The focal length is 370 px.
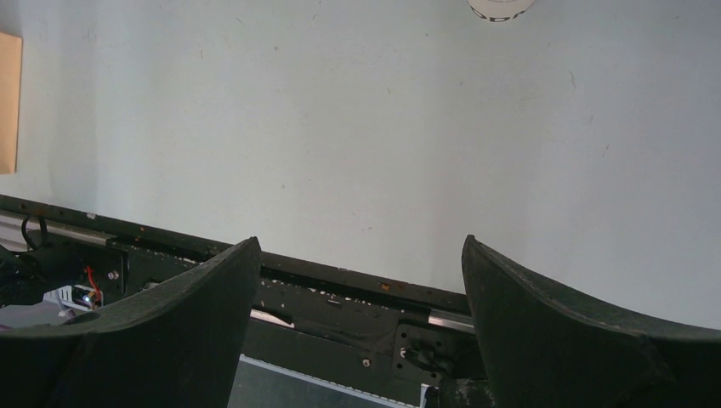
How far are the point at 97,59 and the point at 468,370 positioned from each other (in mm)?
619

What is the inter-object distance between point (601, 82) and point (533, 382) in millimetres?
348

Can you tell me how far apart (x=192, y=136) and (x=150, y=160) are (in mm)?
80

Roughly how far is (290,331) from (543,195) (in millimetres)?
345

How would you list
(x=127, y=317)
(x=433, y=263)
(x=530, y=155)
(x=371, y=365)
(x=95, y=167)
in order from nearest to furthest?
(x=127, y=317) → (x=530, y=155) → (x=433, y=263) → (x=371, y=365) → (x=95, y=167)

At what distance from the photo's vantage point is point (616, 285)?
0.362 meters

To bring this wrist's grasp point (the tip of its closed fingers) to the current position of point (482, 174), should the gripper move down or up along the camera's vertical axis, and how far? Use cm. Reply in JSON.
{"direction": "up", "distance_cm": 4.8}

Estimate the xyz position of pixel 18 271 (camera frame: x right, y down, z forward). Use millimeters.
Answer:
(-435, 85, 457)

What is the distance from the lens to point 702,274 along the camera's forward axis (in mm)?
340

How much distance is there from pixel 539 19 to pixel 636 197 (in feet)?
0.635

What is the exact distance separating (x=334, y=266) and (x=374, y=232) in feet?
0.225

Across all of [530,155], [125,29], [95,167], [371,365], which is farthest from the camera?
[95,167]

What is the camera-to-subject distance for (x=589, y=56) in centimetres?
33.9

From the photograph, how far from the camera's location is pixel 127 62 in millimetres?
492

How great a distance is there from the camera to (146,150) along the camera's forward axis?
1.655 feet

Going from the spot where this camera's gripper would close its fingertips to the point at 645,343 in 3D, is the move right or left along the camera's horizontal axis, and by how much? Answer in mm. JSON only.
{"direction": "right", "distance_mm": 43}

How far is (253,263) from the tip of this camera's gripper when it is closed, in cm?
4.2

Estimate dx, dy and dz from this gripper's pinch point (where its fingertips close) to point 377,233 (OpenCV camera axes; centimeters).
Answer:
(1.7, 1.7, 27.6)

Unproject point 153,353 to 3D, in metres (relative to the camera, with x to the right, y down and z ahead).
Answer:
(-0.042, 0.030, 0.073)

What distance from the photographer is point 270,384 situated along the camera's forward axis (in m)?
0.498

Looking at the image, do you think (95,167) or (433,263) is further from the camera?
(95,167)

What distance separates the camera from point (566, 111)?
351mm

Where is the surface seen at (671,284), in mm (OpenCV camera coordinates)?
(296, 77, 348)

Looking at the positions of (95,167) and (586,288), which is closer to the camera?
(586,288)

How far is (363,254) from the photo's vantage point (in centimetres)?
43.5

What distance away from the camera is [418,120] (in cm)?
39.2
